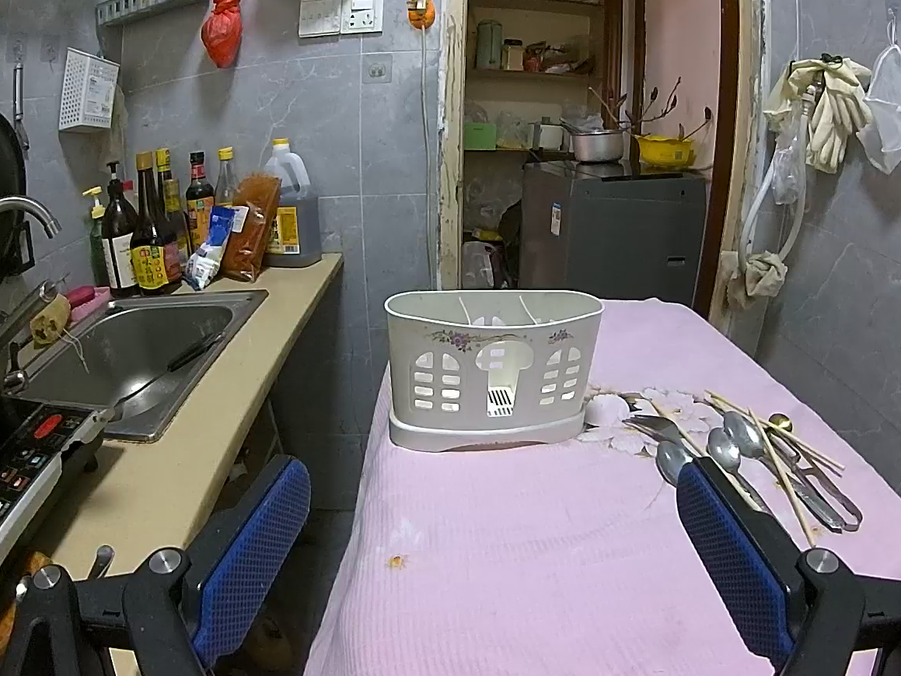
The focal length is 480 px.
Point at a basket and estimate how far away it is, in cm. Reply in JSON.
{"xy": [482, 367], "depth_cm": 38.8}
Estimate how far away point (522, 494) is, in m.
0.37
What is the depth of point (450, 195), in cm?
97.3
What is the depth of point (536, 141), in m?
2.07
